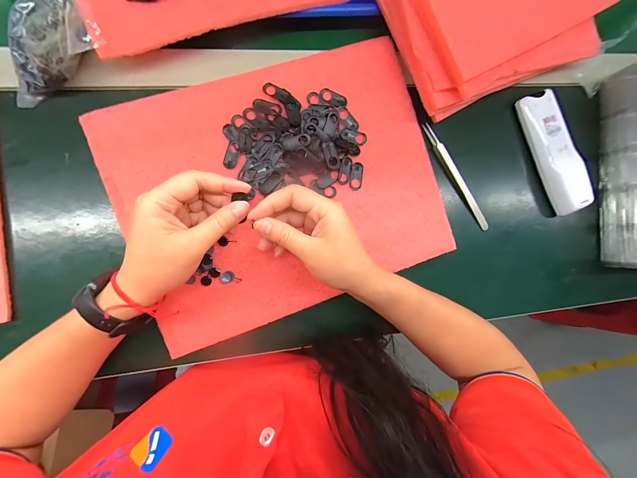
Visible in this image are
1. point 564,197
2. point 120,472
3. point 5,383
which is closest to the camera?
point 120,472

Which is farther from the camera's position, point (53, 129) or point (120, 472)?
point (53, 129)

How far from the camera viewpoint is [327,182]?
31.6 cm

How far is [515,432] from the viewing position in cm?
21.2

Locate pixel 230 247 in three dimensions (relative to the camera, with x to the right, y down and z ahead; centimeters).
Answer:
(-9.6, 0.9, 30.4)

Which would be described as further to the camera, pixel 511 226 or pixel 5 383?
pixel 511 226

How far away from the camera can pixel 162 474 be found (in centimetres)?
18.3

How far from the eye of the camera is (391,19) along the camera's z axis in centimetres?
31.0

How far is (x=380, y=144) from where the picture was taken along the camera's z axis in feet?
1.08

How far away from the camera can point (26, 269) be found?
28.4 cm

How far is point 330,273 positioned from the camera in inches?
9.48

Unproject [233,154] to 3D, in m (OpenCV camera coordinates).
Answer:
(-0.091, -0.091, 0.300)

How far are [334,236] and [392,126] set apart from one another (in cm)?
17.5

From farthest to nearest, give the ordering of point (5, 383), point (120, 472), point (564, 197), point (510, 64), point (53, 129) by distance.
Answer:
1. point (564, 197)
2. point (510, 64)
3. point (53, 129)
4. point (5, 383)
5. point (120, 472)

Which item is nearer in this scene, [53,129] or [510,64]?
[53,129]

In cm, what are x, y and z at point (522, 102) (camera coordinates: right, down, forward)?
(25.9, -17.3, 35.6)

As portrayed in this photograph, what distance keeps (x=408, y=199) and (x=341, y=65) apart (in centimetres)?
17.1

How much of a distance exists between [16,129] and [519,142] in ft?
1.92

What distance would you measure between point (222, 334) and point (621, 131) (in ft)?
1.83

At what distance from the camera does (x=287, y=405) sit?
0.22m

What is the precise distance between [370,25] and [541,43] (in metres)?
0.19

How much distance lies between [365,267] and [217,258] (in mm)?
159

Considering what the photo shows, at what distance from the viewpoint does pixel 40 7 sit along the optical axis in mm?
247
